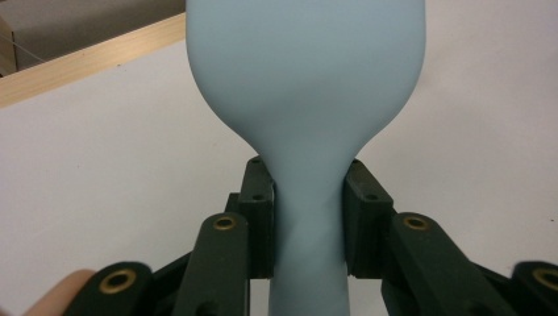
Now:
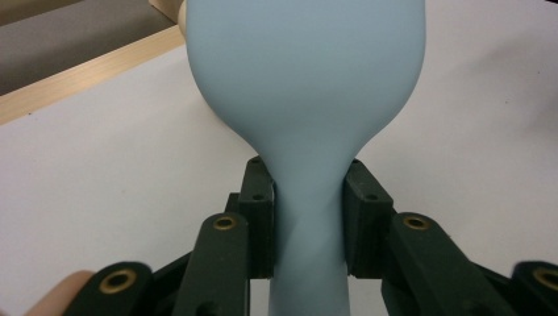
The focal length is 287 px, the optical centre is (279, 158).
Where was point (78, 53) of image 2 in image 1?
[125, 20]
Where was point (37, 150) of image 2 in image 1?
[130, 104]
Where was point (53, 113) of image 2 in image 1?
[141, 70]
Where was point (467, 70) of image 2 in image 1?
out of view
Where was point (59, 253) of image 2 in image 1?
[162, 199]
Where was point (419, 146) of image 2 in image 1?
[515, 134]
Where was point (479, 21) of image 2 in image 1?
out of view
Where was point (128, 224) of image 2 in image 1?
[223, 180]
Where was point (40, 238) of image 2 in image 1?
[142, 184]
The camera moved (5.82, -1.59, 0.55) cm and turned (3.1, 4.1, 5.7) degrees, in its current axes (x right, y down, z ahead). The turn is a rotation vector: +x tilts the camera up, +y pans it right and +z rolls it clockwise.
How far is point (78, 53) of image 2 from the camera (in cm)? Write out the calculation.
In image 1: (125, 20)
Lens distortion: small
With the camera's turn undone = (125, 20) rotated by (-3.1, -4.1, -5.7) degrees = (89, 50)
Disparity in x = 89 - 78 = 11 px
Pixels from centre = 89 - 279 = -190 px
Depth = (focal length · move right - pixels from centre · move ahead) / disparity = (287 · 5.82 - (-190) · 0.55) / 11 = (1670.34 - (-104.5)) / 11 = 1774.84 / 11 = 161.3 cm
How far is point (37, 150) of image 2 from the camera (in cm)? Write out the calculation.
In image 1: (130, 104)
Lens distortion: small
With the camera's turn undone = (130, 104) rotated by (-3.1, -4.1, -5.7) degrees = (100, 135)
Disparity in x = 100 - 37 = 63 px
Pixels from centre = 100 - 279 = -179 px
Depth = (focal length · move right - pixels from centre · move ahead) / disparity = (287 · 5.82 - (-179) · 0.55) / 63 = (1670.34 - (-98.45)) / 63 = 1768.79 / 63 = 28.1 cm
